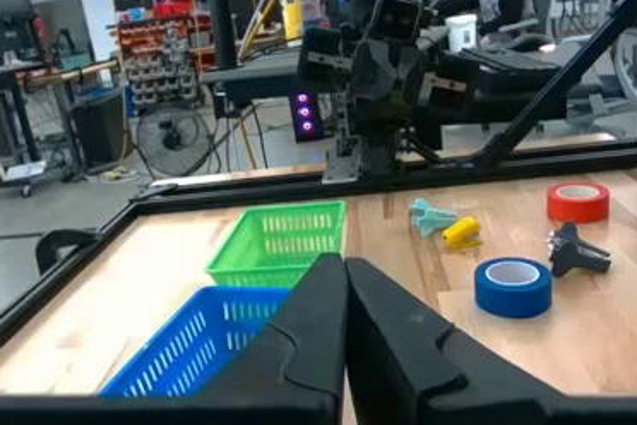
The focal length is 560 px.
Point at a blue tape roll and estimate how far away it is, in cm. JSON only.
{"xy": [521, 297], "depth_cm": 36.6}
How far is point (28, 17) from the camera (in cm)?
368.2
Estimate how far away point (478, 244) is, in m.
0.456
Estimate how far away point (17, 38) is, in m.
3.634
